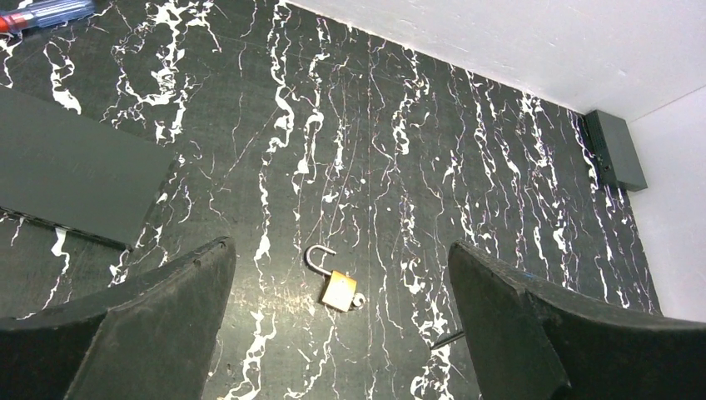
Operator: Quick one: depth of the point at <131, 286>?
A) 9.2cm B) 4.9cm
Robot: A
Operator: Depth estimate for the point at <660, 102>, please.
A) 71.1cm B) 39.4cm C) 128.4cm
Robot: A
Operator: The point at <660, 102> and the point at <131, 286>: distance?
A) 40.8cm B) 62.2cm C) 94.9cm D) 144.9cm
Robot: C
Operator: Depth of the point at <196, 152> from the viewer?
A) 8.7cm B) 4.1cm C) 38.5cm D) 18.3cm
Robot: C
Operator: Which is at a greater distance from the camera, the point at <236, 86> or the point at <221, 331>?
A) the point at <221, 331> B) the point at <236, 86>
Robot: B
Operator: Are the camera and the point at <674, 284> separated by more than 30cm?
A) No B) Yes
Robot: B
